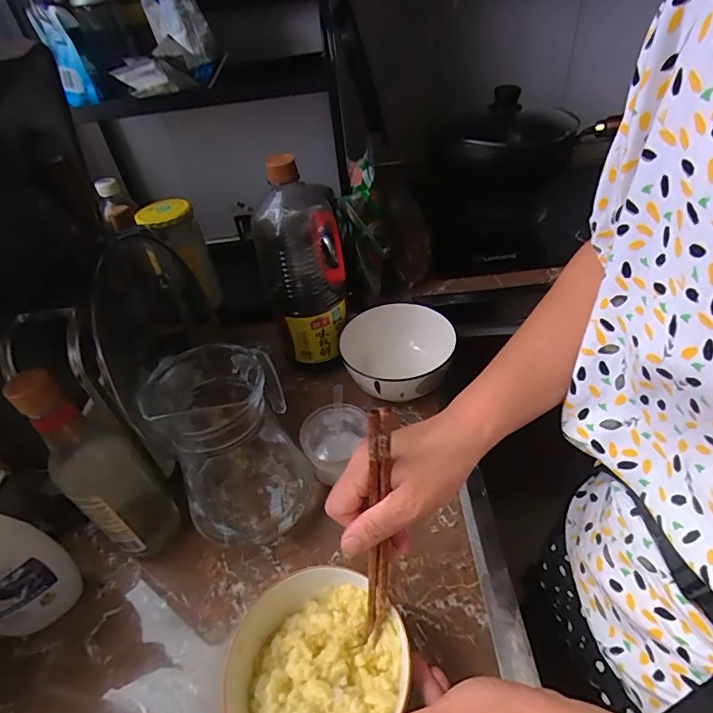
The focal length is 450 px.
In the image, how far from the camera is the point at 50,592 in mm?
427

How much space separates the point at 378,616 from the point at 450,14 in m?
1.062

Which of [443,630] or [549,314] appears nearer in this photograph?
[549,314]

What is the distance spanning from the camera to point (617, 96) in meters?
1.084

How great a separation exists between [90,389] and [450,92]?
95.4 cm

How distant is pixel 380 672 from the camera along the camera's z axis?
1.170 feet

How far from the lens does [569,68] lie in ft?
3.294

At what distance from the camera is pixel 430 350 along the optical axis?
616 millimetres

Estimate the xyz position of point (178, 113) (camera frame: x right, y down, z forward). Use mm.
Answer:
(-241, -330, 609)

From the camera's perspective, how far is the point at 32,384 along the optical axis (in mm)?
343

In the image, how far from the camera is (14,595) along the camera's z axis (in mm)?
400

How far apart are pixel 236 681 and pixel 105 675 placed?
163 millimetres

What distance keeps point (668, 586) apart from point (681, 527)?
0.113 feet

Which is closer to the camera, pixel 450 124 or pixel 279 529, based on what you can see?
pixel 279 529

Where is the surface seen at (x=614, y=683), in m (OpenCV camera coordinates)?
(0.184, 0.233, 0.319)

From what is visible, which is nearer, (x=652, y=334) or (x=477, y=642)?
(x=652, y=334)

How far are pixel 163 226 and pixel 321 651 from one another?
1.855 ft

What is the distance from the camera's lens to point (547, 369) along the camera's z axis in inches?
12.33

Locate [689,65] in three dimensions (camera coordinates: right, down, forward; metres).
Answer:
(0.143, -0.125, 0.193)

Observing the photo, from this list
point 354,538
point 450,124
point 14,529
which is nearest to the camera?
point 354,538

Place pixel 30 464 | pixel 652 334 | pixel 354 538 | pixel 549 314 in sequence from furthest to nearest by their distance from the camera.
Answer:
pixel 30 464, pixel 549 314, pixel 354 538, pixel 652 334

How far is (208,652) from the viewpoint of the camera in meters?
0.413

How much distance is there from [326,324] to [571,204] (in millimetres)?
593
